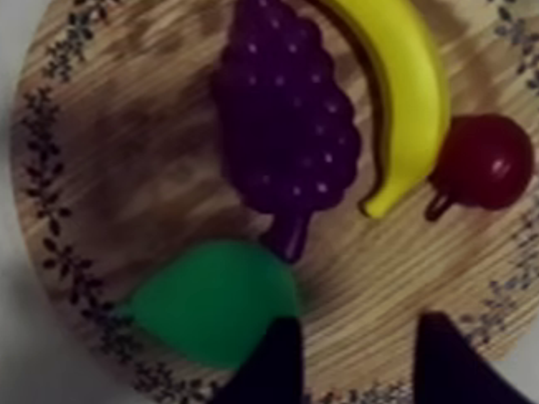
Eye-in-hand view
the depth at the pear at pixel (212, 303)? A rough figure will do. The pear at pixel (212, 303) sits about 30 centimetres away.
the depth at the grapes at pixel (285, 113)? A rough figure will do. The grapes at pixel (285, 113) sits about 31 centimetres away.
In the real world, how long is the grapes at pixel (285, 113)? A rough figure will do. It's 11 centimetres long.
how wide the grapes at pixel (285, 113) is? A rough figure will do. 7 centimetres or so.
